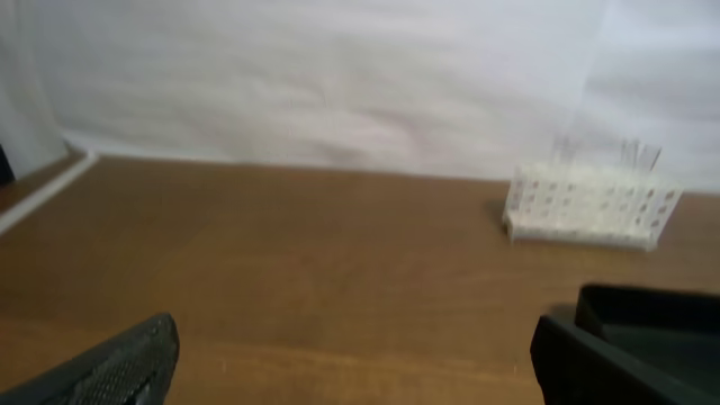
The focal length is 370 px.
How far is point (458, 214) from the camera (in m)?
0.520
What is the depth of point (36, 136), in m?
0.656
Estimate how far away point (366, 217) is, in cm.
50.4
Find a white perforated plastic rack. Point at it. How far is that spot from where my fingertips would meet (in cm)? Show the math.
Where the fingertips would meet: at (354, 337), depth ≈ 9.7 cm
White perforated plastic rack: at (588, 204), depth ≈ 44.0 cm
Forward = object depth - fingertip depth = 44.0 - 9.7 = 34.3 cm
Right of the fingertips ≈ 28.6 cm
Down from the fingertips ≈ -3.5 cm
Straight-line distance = sqrt(forward^2 + right^2 + down^2) = sqrt(34.3^2 + 28.6^2 + (-3.5)^2) = 44.8 cm
